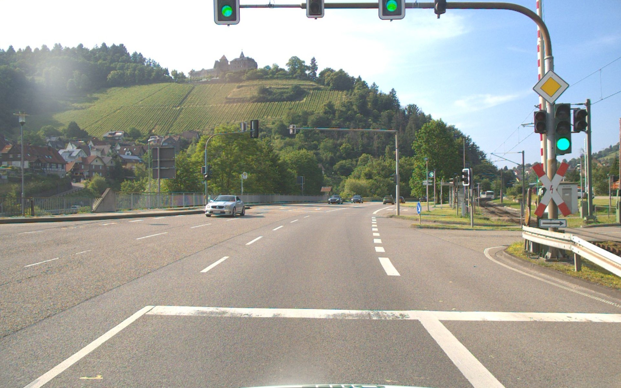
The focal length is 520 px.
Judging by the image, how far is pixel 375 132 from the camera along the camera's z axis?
1500 inches

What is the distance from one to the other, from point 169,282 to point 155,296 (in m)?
1.37

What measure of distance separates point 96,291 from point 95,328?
7.62 feet

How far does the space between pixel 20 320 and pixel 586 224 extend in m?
33.6

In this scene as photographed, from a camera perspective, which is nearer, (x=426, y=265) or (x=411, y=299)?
(x=411, y=299)

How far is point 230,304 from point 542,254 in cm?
1033

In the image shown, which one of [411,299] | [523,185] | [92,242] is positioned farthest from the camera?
[523,185]

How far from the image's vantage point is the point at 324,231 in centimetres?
2194

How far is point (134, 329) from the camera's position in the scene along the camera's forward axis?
5806mm

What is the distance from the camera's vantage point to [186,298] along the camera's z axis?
7.47 metres

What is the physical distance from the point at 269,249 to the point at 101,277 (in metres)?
5.88

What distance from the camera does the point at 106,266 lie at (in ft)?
34.4

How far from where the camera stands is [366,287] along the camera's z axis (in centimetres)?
872

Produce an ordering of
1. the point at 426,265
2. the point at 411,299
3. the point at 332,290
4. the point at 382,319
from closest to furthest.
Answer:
1. the point at 382,319
2. the point at 411,299
3. the point at 332,290
4. the point at 426,265

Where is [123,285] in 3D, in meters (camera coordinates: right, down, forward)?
(-3.13, 1.47, 8.49)

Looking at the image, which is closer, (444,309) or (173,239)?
(444,309)

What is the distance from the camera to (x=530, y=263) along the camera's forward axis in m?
12.2

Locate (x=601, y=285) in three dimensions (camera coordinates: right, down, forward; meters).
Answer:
(4.89, 1.54, 8.92)

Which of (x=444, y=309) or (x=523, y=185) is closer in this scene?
(x=444, y=309)

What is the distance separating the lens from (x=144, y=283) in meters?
8.72

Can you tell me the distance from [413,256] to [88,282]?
816 cm

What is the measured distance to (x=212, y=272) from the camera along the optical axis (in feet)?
32.8

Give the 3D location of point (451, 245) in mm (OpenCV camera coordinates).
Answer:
(4477, 1728, 17279)
